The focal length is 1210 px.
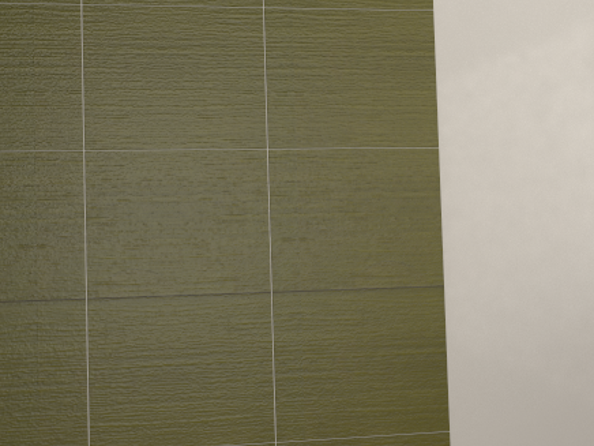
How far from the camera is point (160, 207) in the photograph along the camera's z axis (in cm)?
343

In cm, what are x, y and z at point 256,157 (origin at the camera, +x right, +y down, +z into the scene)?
(-12, -19, 349)

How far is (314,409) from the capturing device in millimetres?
3488

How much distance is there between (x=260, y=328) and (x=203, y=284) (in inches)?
8.1

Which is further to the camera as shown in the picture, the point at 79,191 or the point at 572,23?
the point at 572,23

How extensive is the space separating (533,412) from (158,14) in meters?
1.61

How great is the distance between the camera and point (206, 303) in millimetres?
3442

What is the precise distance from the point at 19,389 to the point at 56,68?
889 mm

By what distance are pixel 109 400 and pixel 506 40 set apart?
5.20 ft

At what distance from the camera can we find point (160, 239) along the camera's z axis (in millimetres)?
3423

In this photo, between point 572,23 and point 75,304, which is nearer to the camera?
point 75,304

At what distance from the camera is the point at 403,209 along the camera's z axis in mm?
3570

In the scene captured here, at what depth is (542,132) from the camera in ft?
12.0

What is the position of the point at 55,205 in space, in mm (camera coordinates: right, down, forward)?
(-671, -50, 3372)

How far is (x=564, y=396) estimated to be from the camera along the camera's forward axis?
12.0 feet

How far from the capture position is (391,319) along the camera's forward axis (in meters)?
3.55

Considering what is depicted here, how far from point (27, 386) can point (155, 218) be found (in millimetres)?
575

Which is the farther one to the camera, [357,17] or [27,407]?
[357,17]

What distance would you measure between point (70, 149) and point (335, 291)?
2.82ft

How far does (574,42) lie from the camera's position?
146 inches

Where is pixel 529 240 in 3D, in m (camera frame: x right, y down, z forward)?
(0.70, 0.05, 3.65)
